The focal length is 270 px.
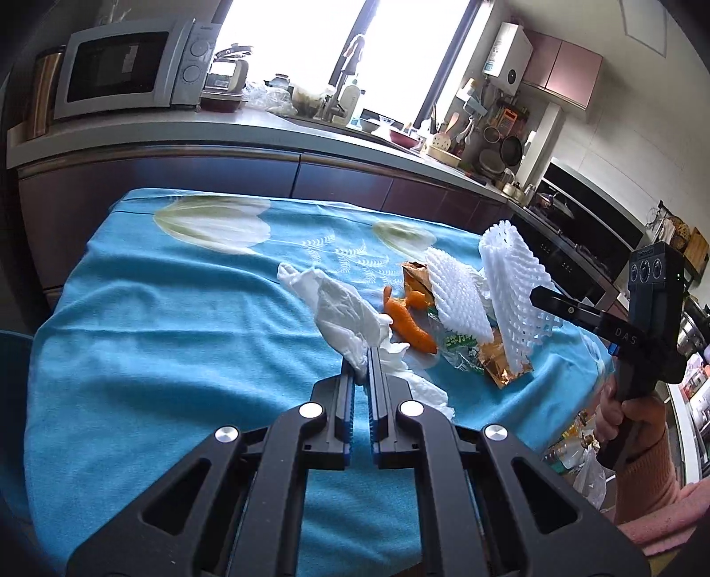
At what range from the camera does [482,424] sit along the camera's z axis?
20.5 cm

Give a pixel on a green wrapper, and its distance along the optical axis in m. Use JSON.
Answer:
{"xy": [462, 351], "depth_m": 0.262}

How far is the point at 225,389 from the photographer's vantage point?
0.150 metres

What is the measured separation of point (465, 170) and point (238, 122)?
171.8 cm

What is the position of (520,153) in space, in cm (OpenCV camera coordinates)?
(127.6, -104.7, 168.9)

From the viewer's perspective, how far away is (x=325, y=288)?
0.124 metres

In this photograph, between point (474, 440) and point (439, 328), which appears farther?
point (439, 328)

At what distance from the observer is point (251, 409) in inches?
5.93

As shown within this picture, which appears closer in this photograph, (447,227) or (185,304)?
(185,304)

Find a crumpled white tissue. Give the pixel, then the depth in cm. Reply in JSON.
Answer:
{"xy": [342, 311], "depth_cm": 12.0}

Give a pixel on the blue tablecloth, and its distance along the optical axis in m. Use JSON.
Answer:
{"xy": [178, 333], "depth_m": 0.171}

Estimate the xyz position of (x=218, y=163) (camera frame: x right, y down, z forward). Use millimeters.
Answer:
(-302, -267, 492)

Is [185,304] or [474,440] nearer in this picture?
[474,440]

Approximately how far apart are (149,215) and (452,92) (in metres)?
1.836

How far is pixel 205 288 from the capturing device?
218mm

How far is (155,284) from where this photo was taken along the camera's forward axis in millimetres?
195

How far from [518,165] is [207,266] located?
2250 millimetres

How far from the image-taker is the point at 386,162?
0.769 m

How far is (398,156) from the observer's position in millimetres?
777

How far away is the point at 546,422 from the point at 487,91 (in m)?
2.053
